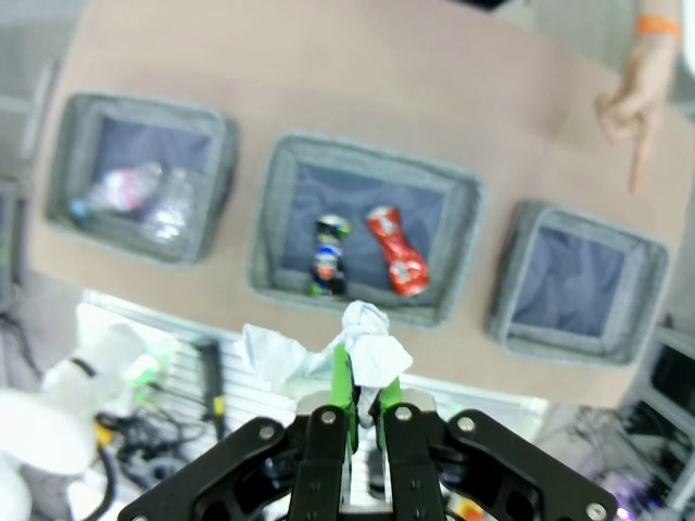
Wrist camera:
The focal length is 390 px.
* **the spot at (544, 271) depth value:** 0.579 meters
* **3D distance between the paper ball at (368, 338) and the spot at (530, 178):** 0.532 meters
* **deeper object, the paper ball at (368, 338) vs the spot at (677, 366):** the spot at (677, 366)
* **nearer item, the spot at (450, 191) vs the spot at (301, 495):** the spot at (301, 495)
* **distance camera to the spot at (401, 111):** 0.543 meters
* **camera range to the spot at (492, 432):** 0.095 meters
